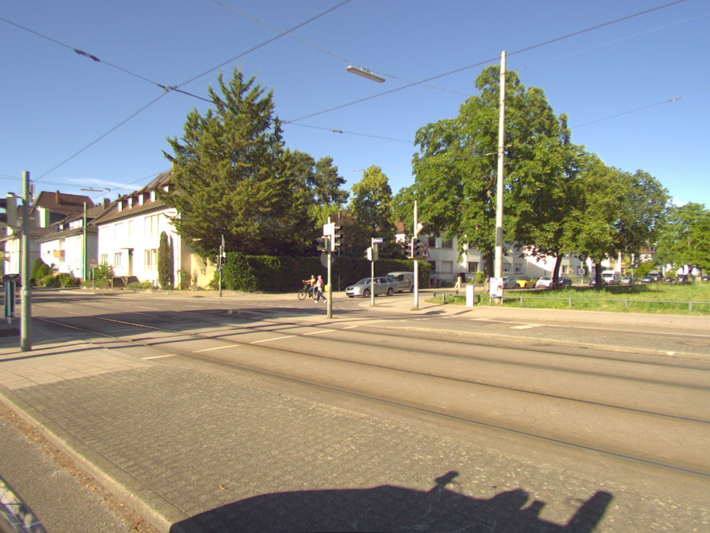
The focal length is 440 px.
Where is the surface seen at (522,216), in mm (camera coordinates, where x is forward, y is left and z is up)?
(23334, -8747, 2524)

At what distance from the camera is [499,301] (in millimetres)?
20718

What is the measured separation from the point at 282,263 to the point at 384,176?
17.9 m

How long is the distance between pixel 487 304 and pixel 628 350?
41.0ft

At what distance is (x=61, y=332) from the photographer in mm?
11360

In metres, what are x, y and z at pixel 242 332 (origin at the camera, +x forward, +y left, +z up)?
(11.20, 2.87, -1.63)

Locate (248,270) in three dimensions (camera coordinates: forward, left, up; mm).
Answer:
(33147, 7989, -264)

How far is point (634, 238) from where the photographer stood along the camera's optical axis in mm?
40905

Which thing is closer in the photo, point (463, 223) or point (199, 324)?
point (199, 324)

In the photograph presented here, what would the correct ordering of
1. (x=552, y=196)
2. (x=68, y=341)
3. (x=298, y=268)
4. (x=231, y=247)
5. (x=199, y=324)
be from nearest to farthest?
1. (x=68, y=341)
2. (x=199, y=324)
3. (x=552, y=196)
4. (x=298, y=268)
5. (x=231, y=247)

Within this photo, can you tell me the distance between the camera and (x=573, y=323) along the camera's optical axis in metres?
15.1

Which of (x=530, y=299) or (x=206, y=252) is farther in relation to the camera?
(x=206, y=252)

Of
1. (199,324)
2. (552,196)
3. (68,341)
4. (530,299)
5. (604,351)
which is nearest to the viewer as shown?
(604,351)

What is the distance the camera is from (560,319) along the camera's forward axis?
15.4m

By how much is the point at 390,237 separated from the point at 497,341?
3728 cm

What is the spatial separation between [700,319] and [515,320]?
574 centimetres

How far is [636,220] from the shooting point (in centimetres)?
3642

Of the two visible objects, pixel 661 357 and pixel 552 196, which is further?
pixel 552 196

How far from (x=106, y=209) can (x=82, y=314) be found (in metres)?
54.8

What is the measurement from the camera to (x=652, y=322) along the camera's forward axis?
14201 mm

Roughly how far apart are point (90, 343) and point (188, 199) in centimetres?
2392

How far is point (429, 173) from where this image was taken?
2328 centimetres

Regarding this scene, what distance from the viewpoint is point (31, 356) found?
25.5 feet
